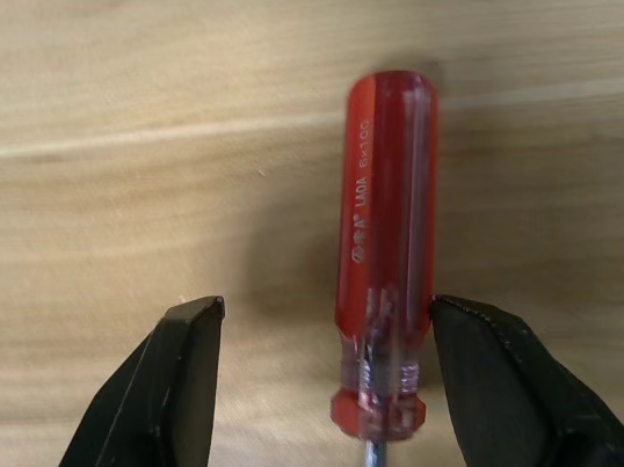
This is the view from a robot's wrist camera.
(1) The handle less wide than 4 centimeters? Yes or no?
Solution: yes
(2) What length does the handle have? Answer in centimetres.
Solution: About 8.5 centimeters, I think.
